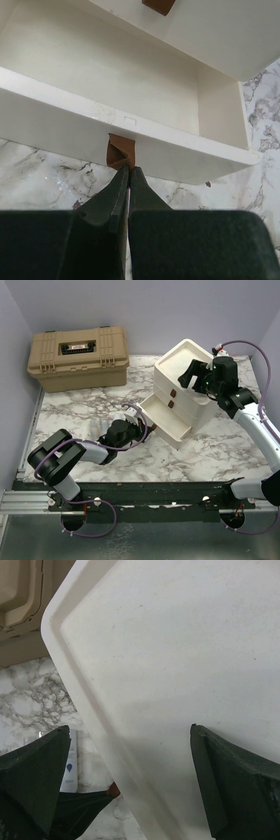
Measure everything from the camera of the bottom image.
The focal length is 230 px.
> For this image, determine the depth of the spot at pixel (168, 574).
Approximately 17.8 centimetres
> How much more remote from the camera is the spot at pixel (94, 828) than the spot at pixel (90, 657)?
Approximately 24.2 centimetres
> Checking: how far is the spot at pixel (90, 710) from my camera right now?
Approximately 18.5 centimetres
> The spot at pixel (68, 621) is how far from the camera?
Approximately 22.3 centimetres
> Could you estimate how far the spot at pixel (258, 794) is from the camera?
Approximately 6.6 centimetres
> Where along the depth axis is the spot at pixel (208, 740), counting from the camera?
Approximately 11.4 centimetres
